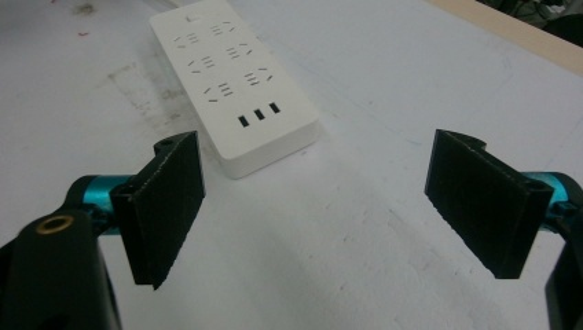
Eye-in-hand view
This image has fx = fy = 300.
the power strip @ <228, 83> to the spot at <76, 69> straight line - 18.8 cm
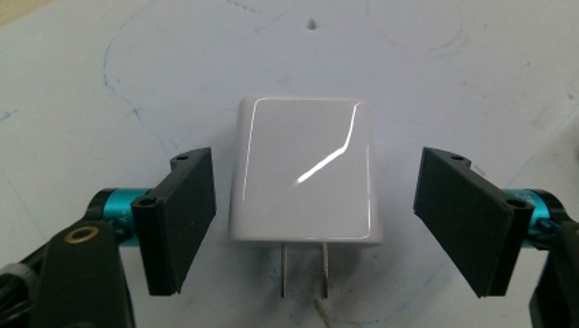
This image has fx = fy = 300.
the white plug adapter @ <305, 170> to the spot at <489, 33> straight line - 12.7 cm
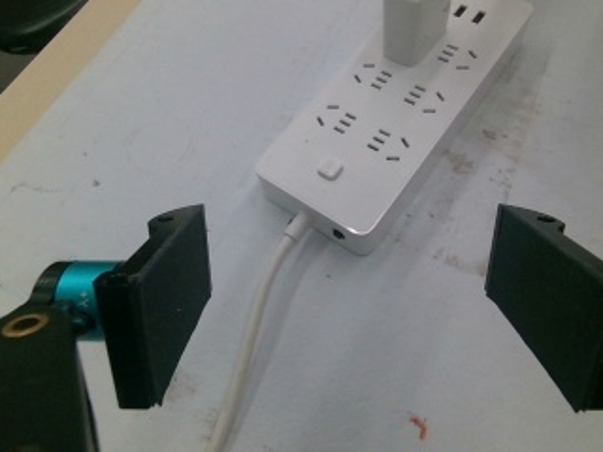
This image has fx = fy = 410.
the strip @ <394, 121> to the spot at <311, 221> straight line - 8.1 cm
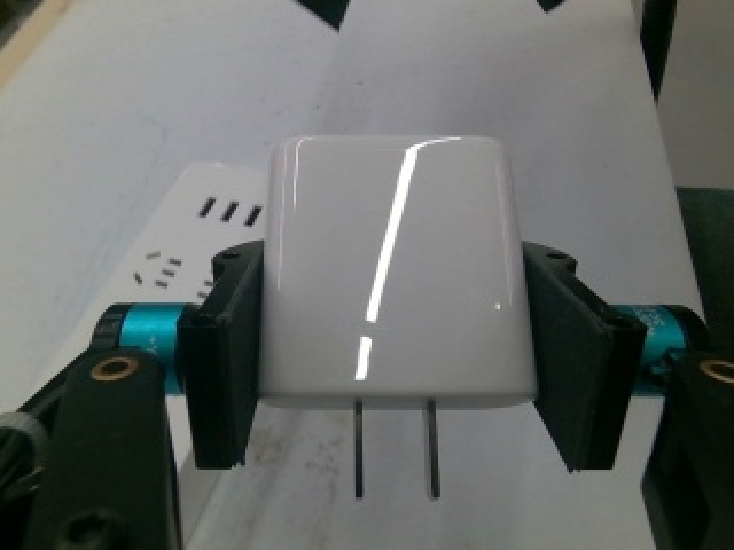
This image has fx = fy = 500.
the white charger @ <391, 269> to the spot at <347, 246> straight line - 0.9 cm
